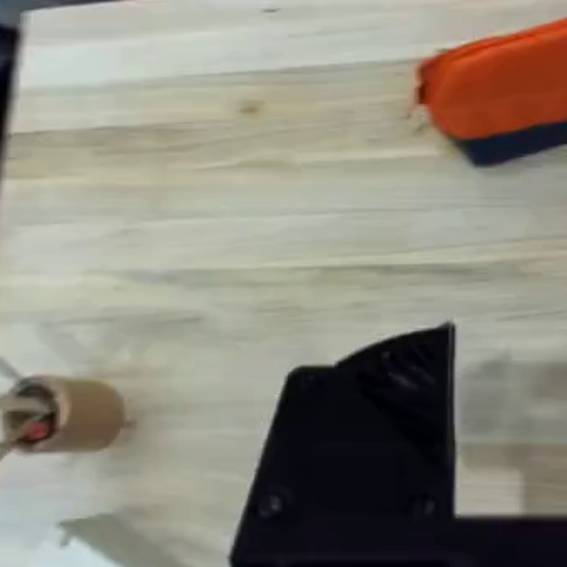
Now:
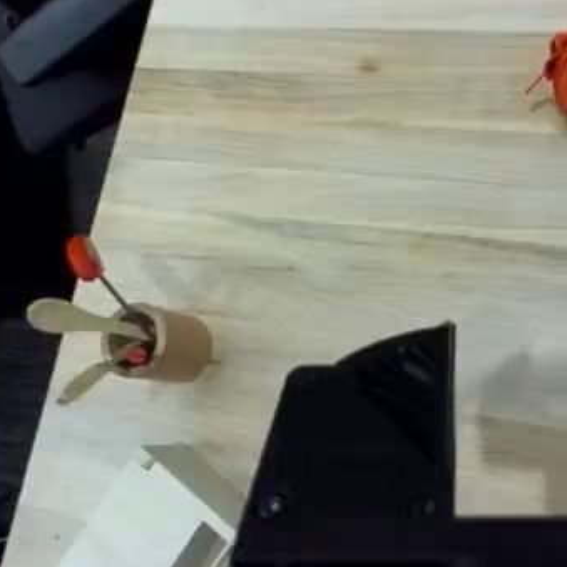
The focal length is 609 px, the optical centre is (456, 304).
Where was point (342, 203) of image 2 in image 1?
[239, 247]
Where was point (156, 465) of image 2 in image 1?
[74, 540]
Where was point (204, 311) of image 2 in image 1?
[111, 374]
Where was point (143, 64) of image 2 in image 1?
[16, 129]
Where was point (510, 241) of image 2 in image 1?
[411, 265]
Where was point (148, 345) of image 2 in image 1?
[49, 417]
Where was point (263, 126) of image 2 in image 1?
[150, 178]
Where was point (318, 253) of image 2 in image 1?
[221, 300]
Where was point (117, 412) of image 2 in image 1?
[29, 493]
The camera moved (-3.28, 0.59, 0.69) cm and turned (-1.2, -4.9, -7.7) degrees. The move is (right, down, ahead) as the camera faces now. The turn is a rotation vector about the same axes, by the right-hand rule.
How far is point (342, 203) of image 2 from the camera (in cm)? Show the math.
Match in image 1: (239, 247)
Lens distortion: small
Corrected for the turn = (239, 247) rotated by (1.2, 4.9, 7.7) degrees = (306, 211)
Disparity in x = 306 - 342 = -36 px
Pixels from centre = 306 - 456 = -150 px
Depth = (focal length * move right - pixels from centre * move ahead) / disparity = (609 * (-3.28) - (-150) * 0.69) / (-36) = (-1997.52 - (-103.5)) / (-36) = -1894.02 / (-36) = 52.6 cm
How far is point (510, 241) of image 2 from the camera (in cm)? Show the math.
Match in image 1: (411, 265)
Lens distortion: small
Corrected for the turn = (411, 265) rotated by (1.2, 4.9, 7.7) degrees = (469, 250)
Disparity in x = 469 - 510 = -41 px
Pixels from centre = 469 - 456 = 13 px
Depth = (focal length * move right - pixels from centre * move ahead) / disparity = (609 * (-3.28) - 13 * 0.69) / (-41) = (-1997.52 - 8.97) / (-41) = -2006.49 / (-41) = 48.9 cm
